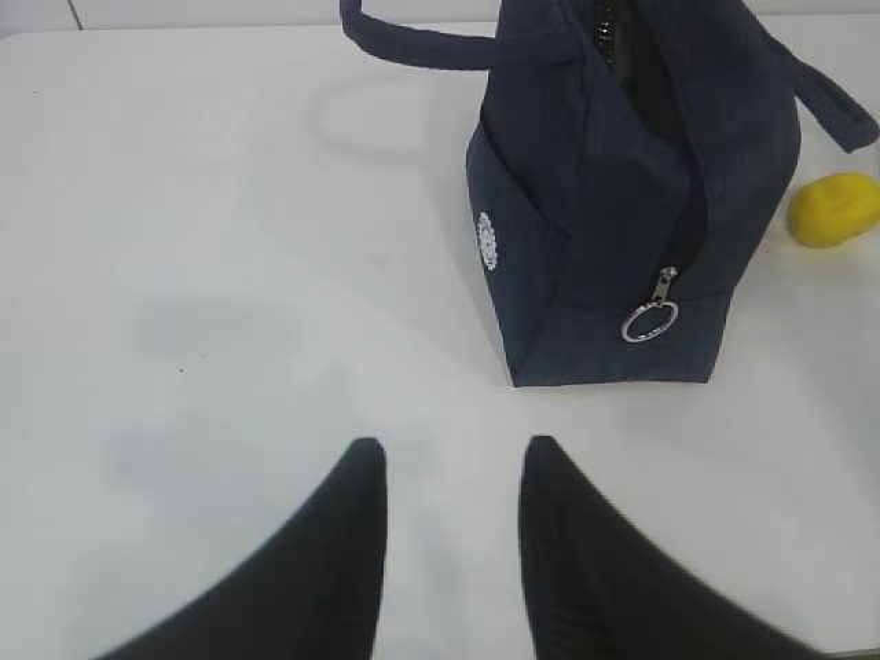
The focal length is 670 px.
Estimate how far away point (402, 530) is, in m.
0.368
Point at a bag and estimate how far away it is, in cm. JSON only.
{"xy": [619, 208], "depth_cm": 31.3}
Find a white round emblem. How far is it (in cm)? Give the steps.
Pixel: (486, 241)
Endpoints: (482, 212), (492, 271)
Span in the image = √((492 − 482)² + (271 − 212)²) = 60 px
Actual span ≈ 3.7 cm
Distance = focal length × actual span / span in the image = 670 × 3.7 / 60 = 41.3 cm
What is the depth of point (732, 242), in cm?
32.5
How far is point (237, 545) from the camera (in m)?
0.362
